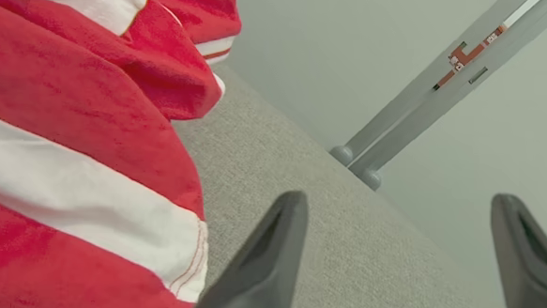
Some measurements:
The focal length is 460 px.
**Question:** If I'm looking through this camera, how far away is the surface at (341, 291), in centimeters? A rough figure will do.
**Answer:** 31 centimeters

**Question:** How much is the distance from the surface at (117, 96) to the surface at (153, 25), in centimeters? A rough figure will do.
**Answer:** 7 centimeters

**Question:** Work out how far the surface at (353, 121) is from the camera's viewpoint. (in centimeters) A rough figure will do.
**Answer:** 77 centimeters

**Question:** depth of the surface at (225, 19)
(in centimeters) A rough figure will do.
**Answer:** 33 centimeters

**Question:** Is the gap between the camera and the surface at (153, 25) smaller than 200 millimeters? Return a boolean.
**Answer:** false

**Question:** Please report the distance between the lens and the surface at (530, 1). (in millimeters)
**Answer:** 617 millimeters

